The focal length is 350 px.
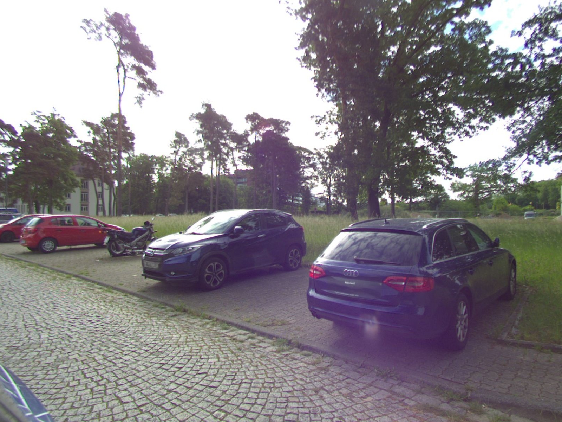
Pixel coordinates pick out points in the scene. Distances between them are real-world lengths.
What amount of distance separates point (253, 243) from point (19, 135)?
54.5m

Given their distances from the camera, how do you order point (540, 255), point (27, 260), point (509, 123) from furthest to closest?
point (509, 123)
point (27, 260)
point (540, 255)

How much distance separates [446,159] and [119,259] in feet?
81.9

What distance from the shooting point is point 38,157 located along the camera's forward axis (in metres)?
49.4

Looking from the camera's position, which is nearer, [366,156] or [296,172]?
[366,156]

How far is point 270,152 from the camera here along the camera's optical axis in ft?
202

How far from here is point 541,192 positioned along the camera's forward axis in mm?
16337

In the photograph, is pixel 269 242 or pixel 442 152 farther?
pixel 442 152

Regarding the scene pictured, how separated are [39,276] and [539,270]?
11.4 meters

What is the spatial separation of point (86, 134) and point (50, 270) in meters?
78.2

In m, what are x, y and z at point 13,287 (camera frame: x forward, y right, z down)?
(7.29, -5.44, 1.51)

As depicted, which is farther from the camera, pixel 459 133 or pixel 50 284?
pixel 459 133

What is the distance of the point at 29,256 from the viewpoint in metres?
13.6

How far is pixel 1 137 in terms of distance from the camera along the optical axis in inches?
1860

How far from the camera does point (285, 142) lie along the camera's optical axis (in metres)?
63.8

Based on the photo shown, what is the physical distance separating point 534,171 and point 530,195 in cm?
147

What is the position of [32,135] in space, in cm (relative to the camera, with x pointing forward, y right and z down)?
(4852, -3367, -991)

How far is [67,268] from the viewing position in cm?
1017

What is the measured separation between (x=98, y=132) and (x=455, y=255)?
217 feet

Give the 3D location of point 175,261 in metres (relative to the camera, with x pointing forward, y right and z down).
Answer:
(6.57, -1.95, 0.90)

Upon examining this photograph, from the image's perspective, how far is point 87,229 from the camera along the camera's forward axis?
15031 mm

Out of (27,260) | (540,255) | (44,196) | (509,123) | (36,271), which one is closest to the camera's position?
(540,255)

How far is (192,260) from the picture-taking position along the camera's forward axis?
6.60m
